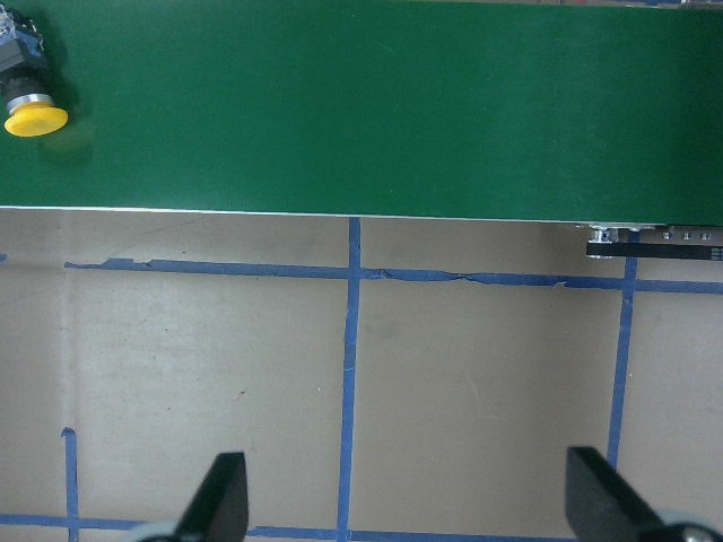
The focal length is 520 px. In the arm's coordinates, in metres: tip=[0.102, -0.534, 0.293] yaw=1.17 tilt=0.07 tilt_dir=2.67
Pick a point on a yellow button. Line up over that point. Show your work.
Yellow button: pixel (34, 119)
Going straight down, the gripper lands at: (379, 327)
Error right in the picture ≈ -0.228 m
Error up in the picture ≈ 0.159 m
Picture right, in the arm's axes = (cos(yaw), sin(yaw)) = (cos(1.17), sin(1.17)) = (0.390, 0.921)
Picture up, in the arm's axes = (-sin(yaw), cos(yaw)) = (-0.921, 0.390)
Move = error right × picture right + error up × picture up = -0.228 × (0.390, 0.921) + 0.159 × (-0.921, 0.390) = (-0.235, -0.148) m
New position = tip + move = (0.102, -0.534) + (-0.235, -0.148) = (-0.133, -0.682) m
Distance to move = √((-0.235)² + (-0.148)²) = 0.278 m
Lined up already (within 0.02 m)? 0.278 ≥ 0.02, so no
